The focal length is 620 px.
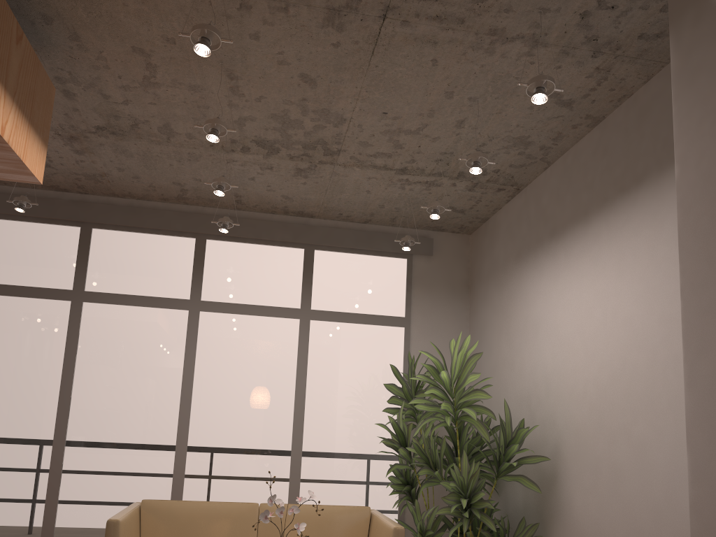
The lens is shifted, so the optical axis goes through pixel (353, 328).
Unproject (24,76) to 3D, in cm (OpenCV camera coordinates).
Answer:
(-162, -124, 304)

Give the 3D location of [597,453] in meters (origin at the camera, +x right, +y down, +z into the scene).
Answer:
(1.47, 0.75, 3.71)

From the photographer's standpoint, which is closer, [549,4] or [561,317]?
[549,4]

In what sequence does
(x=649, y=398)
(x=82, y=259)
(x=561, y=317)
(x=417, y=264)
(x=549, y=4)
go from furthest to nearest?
(x=417, y=264) > (x=82, y=259) > (x=561, y=317) > (x=649, y=398) > (x=549, y=4)

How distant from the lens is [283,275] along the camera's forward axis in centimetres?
586

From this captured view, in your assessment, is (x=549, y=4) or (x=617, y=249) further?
(x=617, y=249)

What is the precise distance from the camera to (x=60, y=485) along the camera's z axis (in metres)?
5.25

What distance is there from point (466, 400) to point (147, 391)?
2.90 metres

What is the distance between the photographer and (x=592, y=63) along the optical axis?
3359 millimetres

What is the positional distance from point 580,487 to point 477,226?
2928 mm

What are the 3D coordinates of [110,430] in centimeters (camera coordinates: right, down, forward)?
(-212, 89, 538)

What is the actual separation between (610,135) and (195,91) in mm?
2594

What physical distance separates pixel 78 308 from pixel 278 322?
5.82ft

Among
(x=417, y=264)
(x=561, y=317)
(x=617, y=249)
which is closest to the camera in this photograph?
(x=617, y=249)

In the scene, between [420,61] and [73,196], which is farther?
[73,196]

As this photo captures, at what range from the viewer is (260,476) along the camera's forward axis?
18.2ft

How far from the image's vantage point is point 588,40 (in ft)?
10.4

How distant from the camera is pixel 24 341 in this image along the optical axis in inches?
212

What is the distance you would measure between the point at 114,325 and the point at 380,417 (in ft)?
8.39

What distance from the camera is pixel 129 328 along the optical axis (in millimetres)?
5545

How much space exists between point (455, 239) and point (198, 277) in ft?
8.36

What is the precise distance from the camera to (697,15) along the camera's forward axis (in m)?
2.06

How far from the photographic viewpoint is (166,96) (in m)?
3.92
